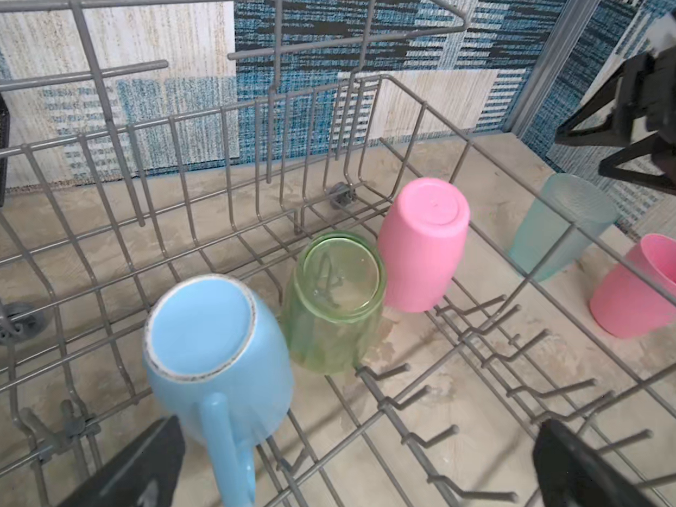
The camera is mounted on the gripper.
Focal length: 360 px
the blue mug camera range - 7 inches.
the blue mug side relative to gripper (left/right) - Left.
